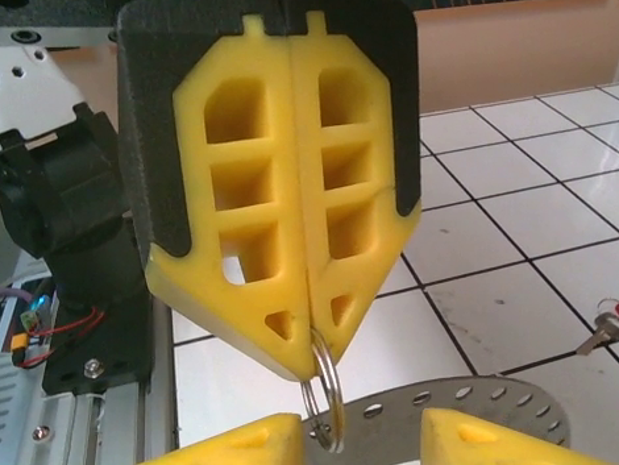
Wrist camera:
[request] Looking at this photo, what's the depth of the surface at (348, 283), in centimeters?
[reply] 10
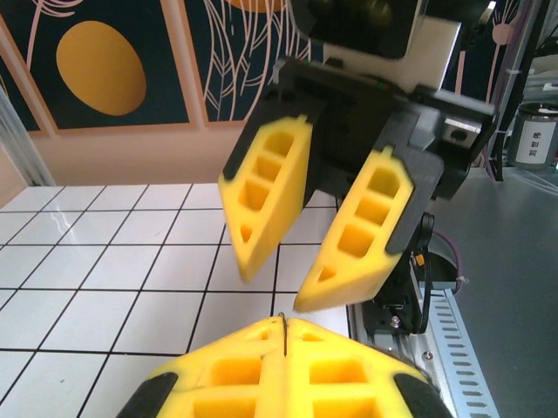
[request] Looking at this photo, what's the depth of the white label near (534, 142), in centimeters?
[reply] 64
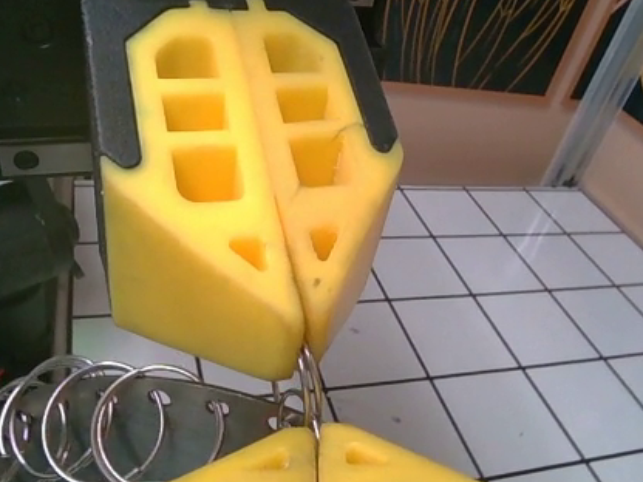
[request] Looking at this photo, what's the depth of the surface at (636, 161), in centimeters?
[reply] 86
